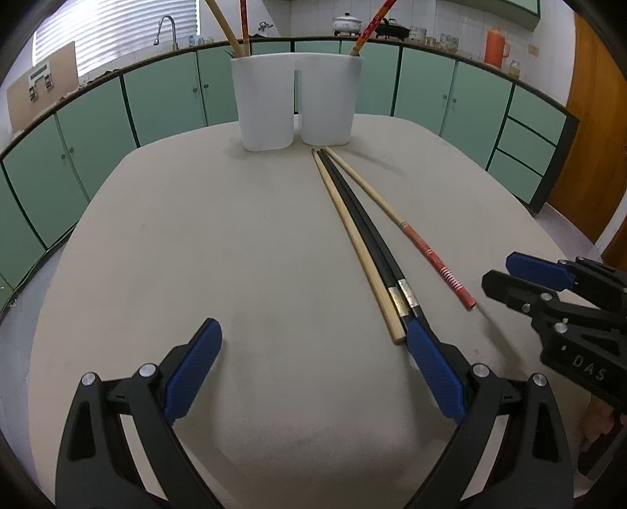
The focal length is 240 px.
[request] The black chopsticks located at (362, 231) and the spot at pixel (432, 128): how much farther off is the second one?
[reply] about 1096 millimetres
[request] The spot at pixel (212, 360) and the spot at pixel (124, 227): how much farther off is the second one?
[reply] about 81 millimetres
[request] The spot at pixel (381, 282) and the spot at pixel (443, 73): how much farther off is the second one?
[reply] about 822 millimetres
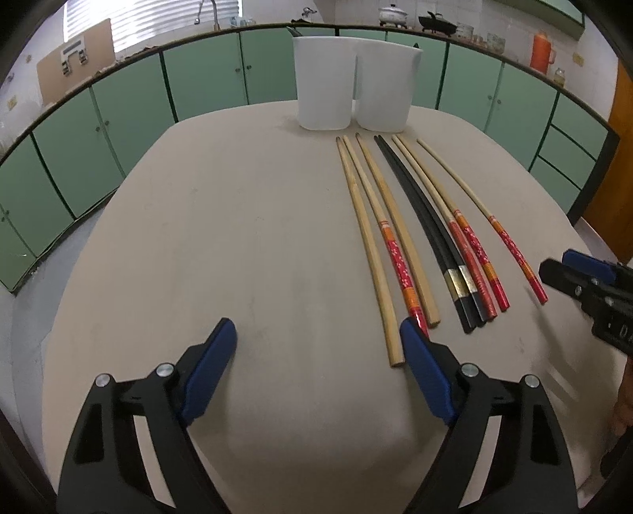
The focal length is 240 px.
[request] The beige table located at (237, 237) and the spot at pixel (457, 114): how much farther off is the second one?
[reply] about 1007 millimetres
